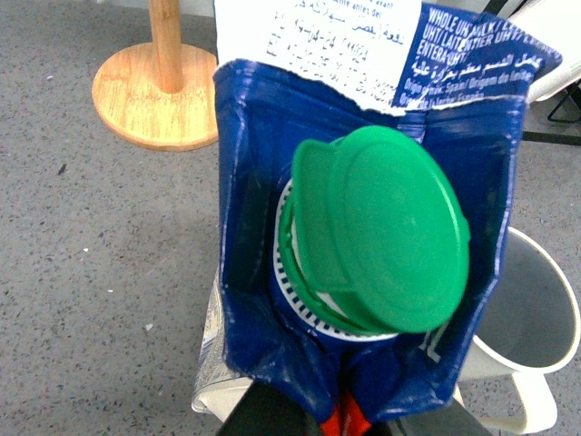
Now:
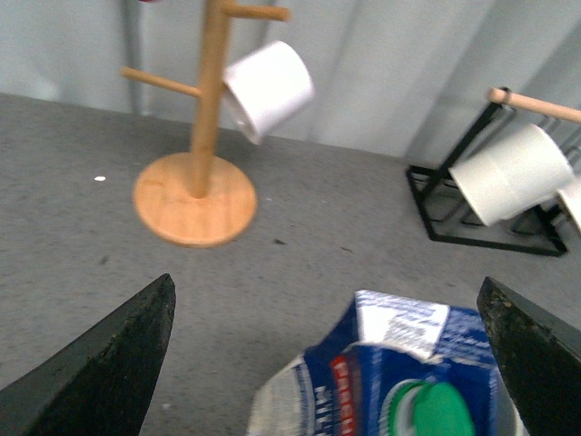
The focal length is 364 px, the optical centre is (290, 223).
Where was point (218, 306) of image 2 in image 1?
[204, 215]
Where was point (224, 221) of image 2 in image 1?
[205, 118]
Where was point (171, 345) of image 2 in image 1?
[151, 260]
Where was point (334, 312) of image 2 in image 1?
hidden
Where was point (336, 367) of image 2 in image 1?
hidden
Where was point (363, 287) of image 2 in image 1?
hidden
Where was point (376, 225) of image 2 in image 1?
hidden
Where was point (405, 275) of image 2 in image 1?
hidden
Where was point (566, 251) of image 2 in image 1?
out of view
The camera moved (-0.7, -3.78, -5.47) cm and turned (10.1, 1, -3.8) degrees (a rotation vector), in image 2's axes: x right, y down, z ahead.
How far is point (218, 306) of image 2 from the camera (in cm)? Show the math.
Match in image 1: (204, 215)
Lens distortion: small
With the camera's turn undone = (204, 215) rotated by (-10.1, -1, 3.8) degrees = (195, 274)
Parallax in y = 274 − 306 = -32 px
Pixels from centre = 274 − 223 = 51 px
Depth = (focal length × move down − pixels from centre × move ahead) / parallax = (364 × (-3.78) − 51 × (-5.47)) / (-32) = (-1375.92 − (-278.97)) / (-32) = -1096.95 / (-32) = 34.3 cm
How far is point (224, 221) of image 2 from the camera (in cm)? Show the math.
Match in image 1: (205, 118)
Lens distortion: small
With the camera's turn undone = (205, 118) rotated by (-10.1, -1, 3.8) degrees = (206, 179)
Parallax in y = 179 − 221 = -42 px
Pixels from centre = 179 − 223 = -44 px
Depth = (focal length × move down − pixels from centre × move ahead) / parallax = (364 × (-3.78) − (-44) × (-5.47)) / (-42) = (-1375.92 − 240.68) / (-42) = -1616.6 / (-42) = 38.5 cm
